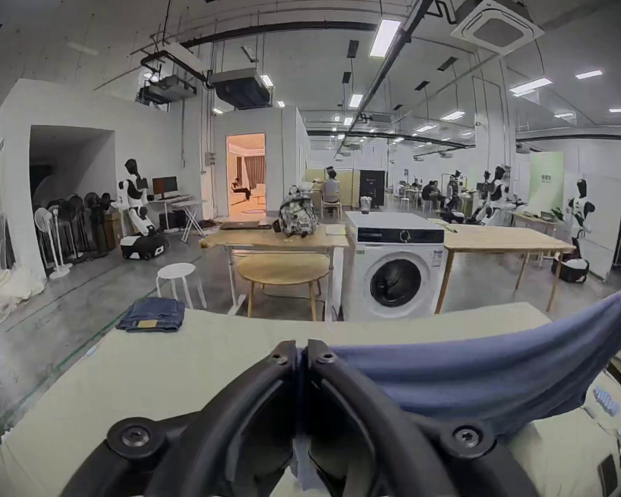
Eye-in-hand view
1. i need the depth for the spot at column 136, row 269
around 106.9 in
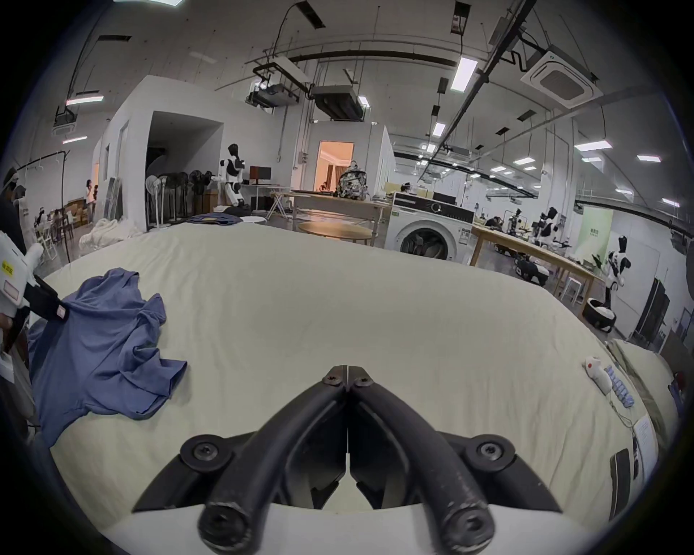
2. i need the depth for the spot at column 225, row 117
around 131.4 in
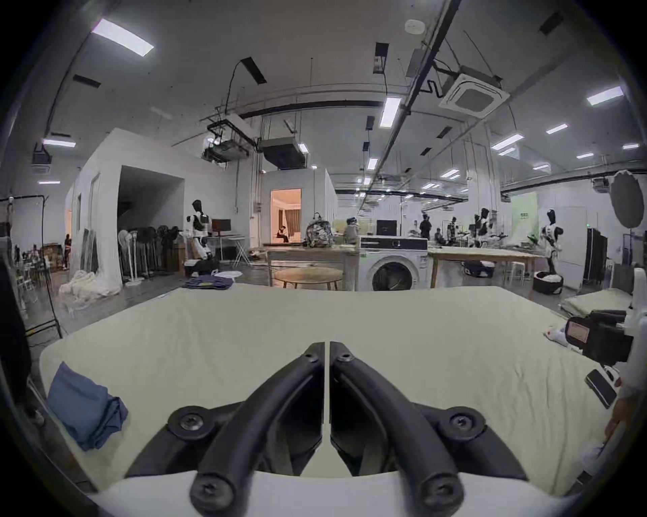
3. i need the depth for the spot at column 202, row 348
around 17.0 in
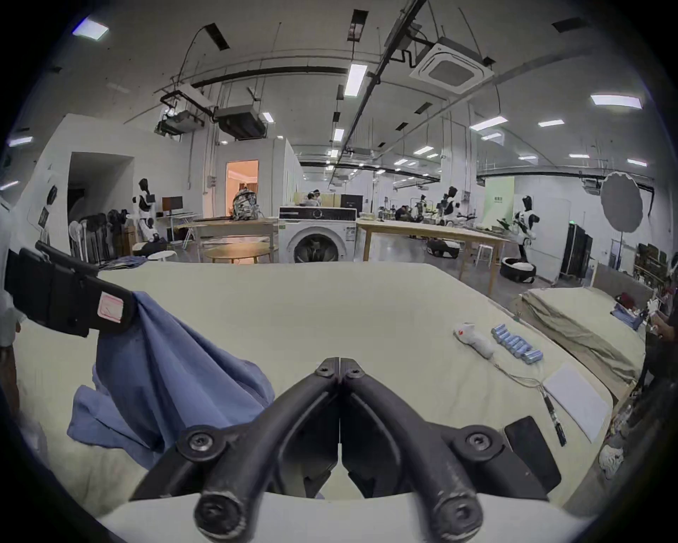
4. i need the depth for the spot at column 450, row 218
around 149.2 in
